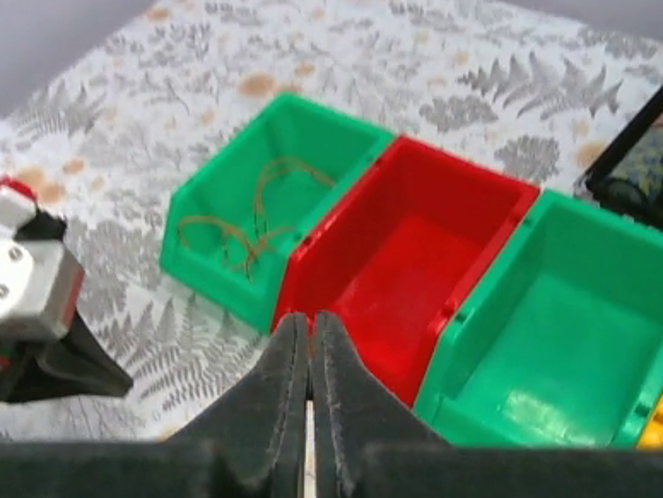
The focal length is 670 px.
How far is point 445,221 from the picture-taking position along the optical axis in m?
0.549

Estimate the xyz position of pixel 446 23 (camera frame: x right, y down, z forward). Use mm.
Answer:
(128, -250, 743)

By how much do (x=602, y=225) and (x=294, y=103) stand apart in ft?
0.878

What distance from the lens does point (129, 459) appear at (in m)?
0.034

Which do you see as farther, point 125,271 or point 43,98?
point 43,98

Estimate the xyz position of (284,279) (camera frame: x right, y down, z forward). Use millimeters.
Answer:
(-33, 22, 474)

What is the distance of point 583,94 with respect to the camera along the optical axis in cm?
63.9

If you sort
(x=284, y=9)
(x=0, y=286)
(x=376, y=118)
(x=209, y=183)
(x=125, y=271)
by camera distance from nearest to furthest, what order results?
(x=0, y=286), (x=209, y=183), (x=125, y=271), (x=376, y=118), (x=284, y=9)

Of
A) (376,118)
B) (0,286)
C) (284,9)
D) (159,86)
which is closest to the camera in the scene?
(0,286)

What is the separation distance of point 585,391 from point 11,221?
0.370m

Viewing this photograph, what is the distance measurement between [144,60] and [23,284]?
1.807ft

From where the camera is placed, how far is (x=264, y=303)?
48.8cm

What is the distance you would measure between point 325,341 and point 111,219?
0.551m

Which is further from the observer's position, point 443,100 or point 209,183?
point 443,100

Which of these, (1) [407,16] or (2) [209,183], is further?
(1) [407,16]

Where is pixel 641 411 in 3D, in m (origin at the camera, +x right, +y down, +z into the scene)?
(0.170, 0.089, 0.369)

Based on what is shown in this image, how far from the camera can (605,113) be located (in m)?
0.618

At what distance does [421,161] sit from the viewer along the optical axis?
1.701 feet

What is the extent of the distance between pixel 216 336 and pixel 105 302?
11.2cm

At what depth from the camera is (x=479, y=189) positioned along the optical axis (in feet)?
1.637

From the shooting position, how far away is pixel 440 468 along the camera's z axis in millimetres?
34

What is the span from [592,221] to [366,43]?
384mm

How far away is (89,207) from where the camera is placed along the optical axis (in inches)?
25.45
